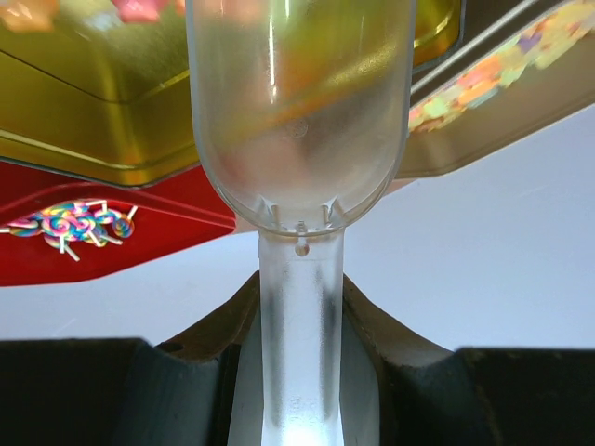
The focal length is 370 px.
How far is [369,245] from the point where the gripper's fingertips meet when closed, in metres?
0.621

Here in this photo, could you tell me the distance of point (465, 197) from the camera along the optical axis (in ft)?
1.883

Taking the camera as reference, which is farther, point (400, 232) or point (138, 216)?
point (400, 232)

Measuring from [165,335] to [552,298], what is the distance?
0.582 metres

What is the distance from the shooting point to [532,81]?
0.969 ft

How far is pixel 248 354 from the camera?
0.082m

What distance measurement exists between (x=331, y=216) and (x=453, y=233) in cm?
56.2

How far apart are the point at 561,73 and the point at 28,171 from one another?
1.178ft

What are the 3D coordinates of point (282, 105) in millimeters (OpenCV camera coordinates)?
(-5, -28, 82)

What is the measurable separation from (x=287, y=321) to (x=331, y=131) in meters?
0.052

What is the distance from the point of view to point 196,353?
6.5 centimetres

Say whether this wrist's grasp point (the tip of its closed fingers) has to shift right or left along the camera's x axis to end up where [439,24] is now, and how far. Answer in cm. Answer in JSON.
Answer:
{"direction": "right", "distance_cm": 5.4}

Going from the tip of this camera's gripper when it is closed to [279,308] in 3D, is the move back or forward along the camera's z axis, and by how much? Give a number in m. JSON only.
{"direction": "back", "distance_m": 0.048}

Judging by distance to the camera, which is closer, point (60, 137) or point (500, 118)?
point (60, 137)

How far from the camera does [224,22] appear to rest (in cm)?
8.0

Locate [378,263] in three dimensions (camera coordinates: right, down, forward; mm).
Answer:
(149, 70, 742)

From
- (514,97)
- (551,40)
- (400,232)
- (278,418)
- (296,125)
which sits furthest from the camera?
(400,232)

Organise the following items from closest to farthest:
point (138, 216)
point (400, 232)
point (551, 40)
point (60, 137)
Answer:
1. point (60, 137)
2. point (551, 40)
3. point (138, 216)
4. point (400, 232)

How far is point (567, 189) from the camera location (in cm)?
46.2

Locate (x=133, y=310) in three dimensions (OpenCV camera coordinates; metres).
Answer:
(-0.275, 0.131, 0.583)

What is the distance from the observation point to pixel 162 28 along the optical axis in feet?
0.496

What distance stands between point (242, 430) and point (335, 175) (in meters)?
0.060

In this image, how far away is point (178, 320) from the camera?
2.025ft

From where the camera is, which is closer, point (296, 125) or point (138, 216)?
point (296, 125)

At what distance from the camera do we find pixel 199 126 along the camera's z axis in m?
0.086

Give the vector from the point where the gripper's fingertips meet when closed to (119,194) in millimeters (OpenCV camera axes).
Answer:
(-93, -35, 36)

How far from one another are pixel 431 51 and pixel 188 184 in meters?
0.179
